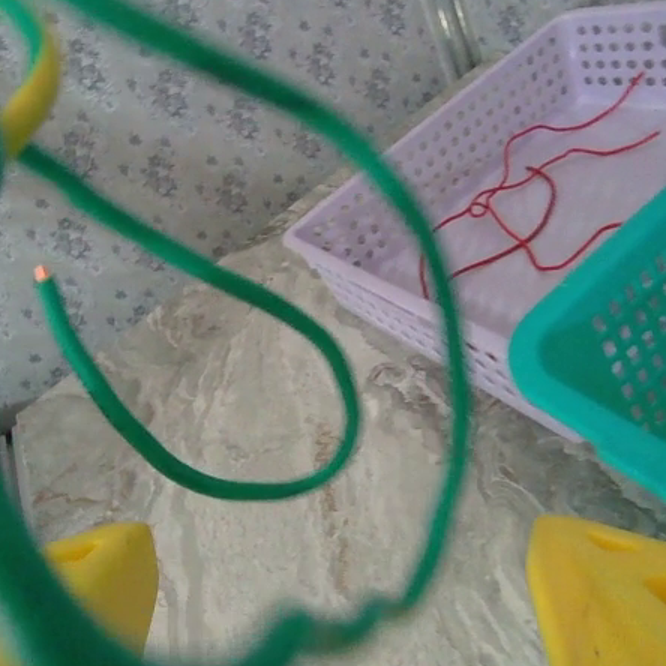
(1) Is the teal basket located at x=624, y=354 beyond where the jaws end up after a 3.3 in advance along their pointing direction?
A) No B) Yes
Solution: B
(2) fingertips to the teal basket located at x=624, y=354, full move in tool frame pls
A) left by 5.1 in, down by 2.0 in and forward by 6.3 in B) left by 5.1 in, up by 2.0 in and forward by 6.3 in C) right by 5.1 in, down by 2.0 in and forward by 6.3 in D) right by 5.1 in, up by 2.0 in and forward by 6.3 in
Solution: C
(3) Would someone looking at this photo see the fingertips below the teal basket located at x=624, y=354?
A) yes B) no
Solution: A
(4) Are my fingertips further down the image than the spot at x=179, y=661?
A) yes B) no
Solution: B
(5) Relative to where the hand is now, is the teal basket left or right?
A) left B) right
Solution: B
